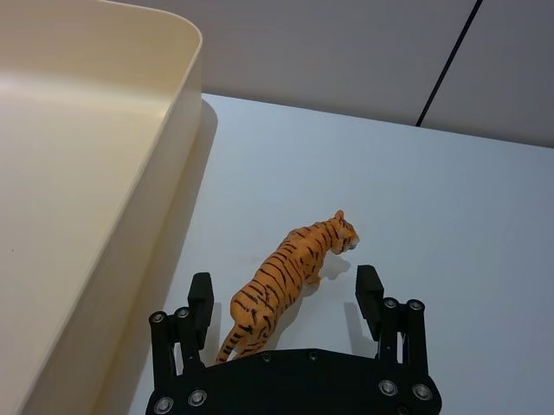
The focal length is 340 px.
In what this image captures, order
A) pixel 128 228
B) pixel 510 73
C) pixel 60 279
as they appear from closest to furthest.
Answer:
1. pixel 128 228
2. pixel 60 279
3. pixel 510 73

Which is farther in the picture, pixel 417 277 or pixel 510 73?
pixel 510 73

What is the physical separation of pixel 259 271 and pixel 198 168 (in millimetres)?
140

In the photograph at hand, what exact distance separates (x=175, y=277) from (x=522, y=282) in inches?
9.59

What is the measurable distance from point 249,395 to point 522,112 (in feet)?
1.273

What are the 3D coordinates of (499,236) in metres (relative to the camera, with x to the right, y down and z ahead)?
(0.176, 0.023, 0.270)

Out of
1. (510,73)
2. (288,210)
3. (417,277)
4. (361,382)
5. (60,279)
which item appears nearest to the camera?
(361,382)

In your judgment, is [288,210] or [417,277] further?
[288,210]

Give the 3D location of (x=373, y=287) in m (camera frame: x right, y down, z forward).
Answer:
(0.045, 0.038, 0.162)

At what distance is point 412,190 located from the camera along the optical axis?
297 millimetres

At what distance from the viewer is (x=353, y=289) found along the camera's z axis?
22.5cm

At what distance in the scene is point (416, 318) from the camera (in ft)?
0.478

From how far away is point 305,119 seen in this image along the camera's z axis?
33.8 cm

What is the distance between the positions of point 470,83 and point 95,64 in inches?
13.90

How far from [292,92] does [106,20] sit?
0.177 metres

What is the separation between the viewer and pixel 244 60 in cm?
33.1

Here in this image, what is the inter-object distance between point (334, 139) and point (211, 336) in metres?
0.211

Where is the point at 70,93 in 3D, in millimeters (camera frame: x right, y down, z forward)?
(-195, -107, 316)

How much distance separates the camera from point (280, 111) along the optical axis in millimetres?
343

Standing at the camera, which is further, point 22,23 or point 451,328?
point 22,23

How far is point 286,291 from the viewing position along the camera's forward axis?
0.167 meters

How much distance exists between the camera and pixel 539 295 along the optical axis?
0.780 feet

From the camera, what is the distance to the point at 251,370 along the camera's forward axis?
0.109 meters
